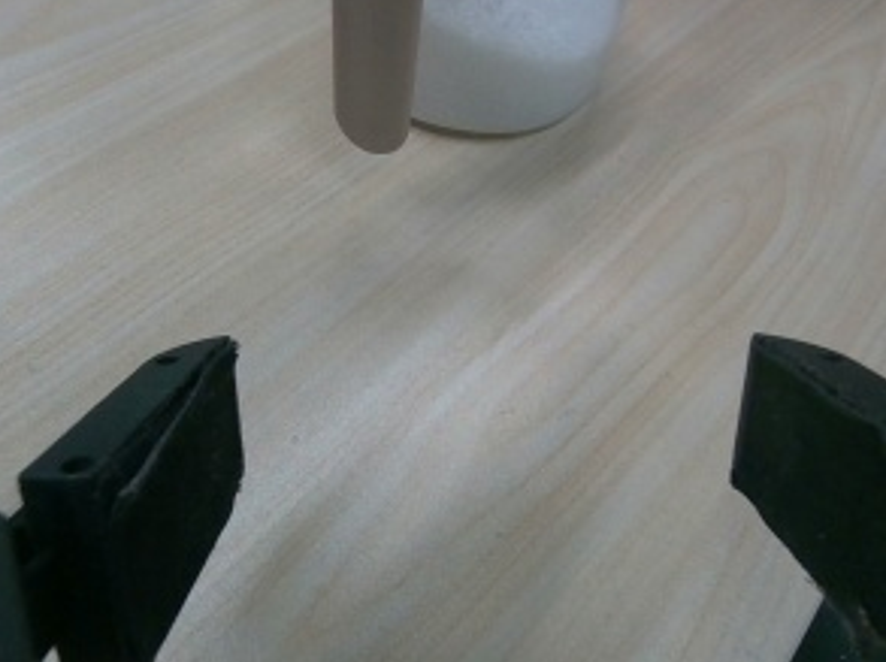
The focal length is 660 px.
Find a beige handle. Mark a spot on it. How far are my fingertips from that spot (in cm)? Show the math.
Where the fingertips would meet: at (494, 367), depth ≈ 11.4 cm
Beige handle: at (364, 77), depth ≈ 13.2 cm
Forward = object depth - fingertip depth = 13.2 - 11.4 = 1.8 cm
Right of the fingertips ≈ -2.5 cm
Down from the fingertips ≈ -5.7 cm
Straight-line distance = sqrt(forward^2 + right^2 + down^2) = sqrt(1.8^2 + (-2.5)^2 + (-5.7)^2) = 6.5 cm
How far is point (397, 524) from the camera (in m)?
0.123
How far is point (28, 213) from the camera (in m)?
0.156
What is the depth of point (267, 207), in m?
0.163
